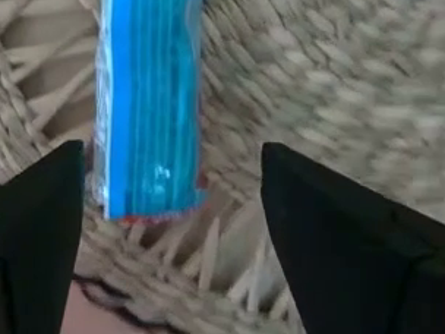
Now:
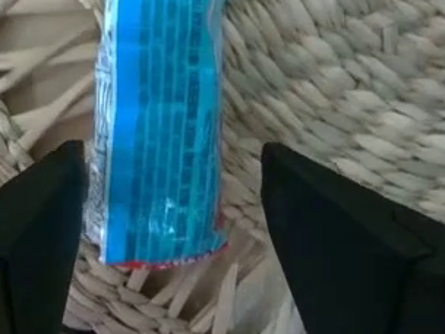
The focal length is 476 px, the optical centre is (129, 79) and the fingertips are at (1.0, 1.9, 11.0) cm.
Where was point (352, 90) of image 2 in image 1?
[312, 70]
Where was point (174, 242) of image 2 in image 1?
[164, 198]
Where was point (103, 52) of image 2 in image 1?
[101, 45]
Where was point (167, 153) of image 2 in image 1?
[155, 127]
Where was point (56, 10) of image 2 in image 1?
[60, 11]
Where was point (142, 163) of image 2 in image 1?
[135, 136]
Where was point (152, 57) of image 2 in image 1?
[141, 51]
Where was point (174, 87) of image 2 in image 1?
[159, 74]
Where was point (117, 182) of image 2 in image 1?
[116, 153]
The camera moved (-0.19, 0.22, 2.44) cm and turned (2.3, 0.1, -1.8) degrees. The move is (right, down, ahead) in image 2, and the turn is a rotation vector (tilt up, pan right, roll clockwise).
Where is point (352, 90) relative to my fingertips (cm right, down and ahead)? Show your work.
Match in image 1: (312, 70)
Lens distortion: small
Without the rotation = (312, 70) rotated by (-2.3, -0.1, 1.8) degrees = (311, 95)
Parallax in x = 311 - 352 = -41 px
Pixels from centre = 311 - 129 = 182 px
Depth = (focal length * move right - pixels from centre * move ahead) / parallax = (476 * (-0.19) - 182 * 2.44) / (-41) = (-90.44 - 444.08) / (-41) = -534.52 / (-41) = 13.0 cm
Right of the camera = (x - centre x) * depth / focal length = (352 - 129) * 13.0 / 476 = 6.1 cm
Down from the camera = (y - centre y) * depth / focal length = (90 - 79) * 13.0 / 476 = 0.3 cm
Offset = (right, down, depth) - fingertips = (6.1, 0.3, 13.0) - (1.0, 1.9, 11.0) = (5.1, -1.6, 2.0) cm
Between the fingers? no
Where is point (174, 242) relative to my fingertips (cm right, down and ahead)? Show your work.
Match in image 1: (164, 198)
Lens distortion: small
Without the rotation = (164, 198) rotated by (-2.3, -0.1, 1.8) degrees = (159, 220)
Parallax in y = 220 - 242 = -22 px
Pixels from centre = 220 - 79 = 141 px
Depth = (focal length * move down - pixels from centre * move ahead) / parallax = (476 * 0.22 - 141 * 2.44) / (-22) = (104.72 - 344.04) / (-22) = -239.32 / (-22) = 10.9 cm
Right of the camera = (x - centre x) * depth / focal length = (174 - 129) * 10.9 / 476 = 1.0 cm
Down from the camera = (y - centre y) * depth / focal length = (242 - 79) * 10.9 / 476 = 3.7 cm
Offset = (right, down, depth) - fingertips = (1.0, 3.7, 10.9) - (1.0, 1.9, 11.0) = (0.0, 1.8, -0.1) cm
Between the fingers? maybe
